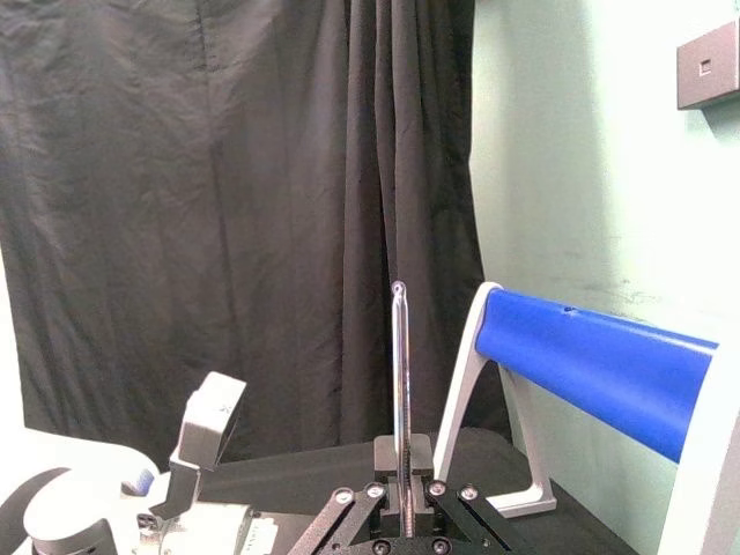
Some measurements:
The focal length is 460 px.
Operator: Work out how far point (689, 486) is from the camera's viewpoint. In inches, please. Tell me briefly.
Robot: The depth of point (689, 486) is 9.1 inches.
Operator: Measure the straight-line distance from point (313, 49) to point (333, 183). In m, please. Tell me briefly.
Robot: Point (313, 49) and point (333, 183) are 0.353 metres apart.
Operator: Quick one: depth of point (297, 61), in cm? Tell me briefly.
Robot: Point (297, 61) has a depth from the camera of 114.4 centimetres.
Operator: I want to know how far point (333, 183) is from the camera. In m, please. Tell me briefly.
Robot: Relative to the camera, point (333, 183) sits at a depth of 1.102 metres.
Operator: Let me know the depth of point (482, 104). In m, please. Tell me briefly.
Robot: The z-distance from the camera to point (482, 104) is 1.256 metres.
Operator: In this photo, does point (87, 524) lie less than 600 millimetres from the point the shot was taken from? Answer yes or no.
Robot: Yes
